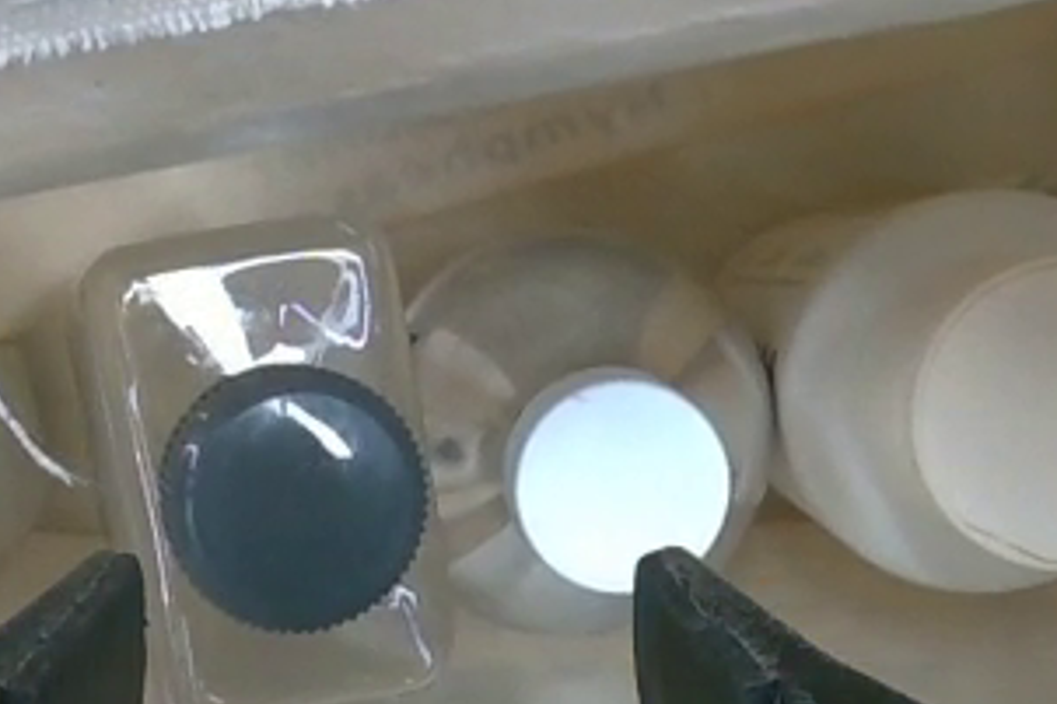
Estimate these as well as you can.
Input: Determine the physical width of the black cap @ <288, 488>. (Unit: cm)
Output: 3.3 centimeters
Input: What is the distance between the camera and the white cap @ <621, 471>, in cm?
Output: 19.0 centimeters
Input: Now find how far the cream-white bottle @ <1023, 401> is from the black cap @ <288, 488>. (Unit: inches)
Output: 4.4 inches
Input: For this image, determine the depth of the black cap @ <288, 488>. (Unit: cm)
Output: 17.0 centimeters
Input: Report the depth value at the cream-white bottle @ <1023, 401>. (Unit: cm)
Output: 20.2 centimeters
